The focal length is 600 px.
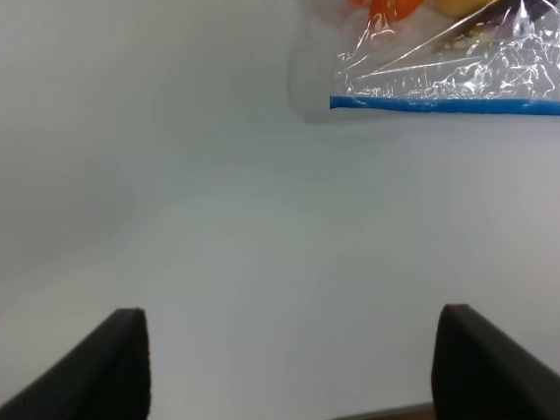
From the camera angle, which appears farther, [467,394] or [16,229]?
[16,229]

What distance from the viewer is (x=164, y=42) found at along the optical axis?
1.748ft

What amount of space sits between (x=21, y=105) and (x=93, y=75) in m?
0.06

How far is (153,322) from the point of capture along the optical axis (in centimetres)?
38.5

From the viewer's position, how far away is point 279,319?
39.7 centimetres

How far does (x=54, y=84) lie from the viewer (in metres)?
0.49

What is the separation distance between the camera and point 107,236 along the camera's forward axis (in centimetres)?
41.6

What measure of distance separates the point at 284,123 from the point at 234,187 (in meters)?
0.08

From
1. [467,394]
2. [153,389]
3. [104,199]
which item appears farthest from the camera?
[104,199]

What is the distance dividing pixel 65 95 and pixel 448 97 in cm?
32.9

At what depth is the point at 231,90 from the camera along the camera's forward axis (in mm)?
511

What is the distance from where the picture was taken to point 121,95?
491 millimetres

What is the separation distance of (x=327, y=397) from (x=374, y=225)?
0.450 ft

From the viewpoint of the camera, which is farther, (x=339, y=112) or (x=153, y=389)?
(x=339, y=112)

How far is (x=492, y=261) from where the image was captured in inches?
17.51

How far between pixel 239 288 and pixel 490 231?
200 millimetres

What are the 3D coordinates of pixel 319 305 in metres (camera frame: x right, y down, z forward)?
(0.027, 0.065, 0.406)

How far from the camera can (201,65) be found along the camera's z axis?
0.52 meters

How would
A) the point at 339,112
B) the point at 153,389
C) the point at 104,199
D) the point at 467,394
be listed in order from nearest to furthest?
the point at 467,394, the point at 153,389, the point at 104,199, the point at 339,112

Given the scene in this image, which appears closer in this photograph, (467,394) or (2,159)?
(467,394)

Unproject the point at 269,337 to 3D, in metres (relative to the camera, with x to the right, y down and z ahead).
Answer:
(-0.007, 0.083, 0.388)

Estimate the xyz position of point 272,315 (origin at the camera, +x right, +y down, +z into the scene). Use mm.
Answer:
(-5, 70, 398)

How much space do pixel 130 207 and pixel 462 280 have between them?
24.5 cm
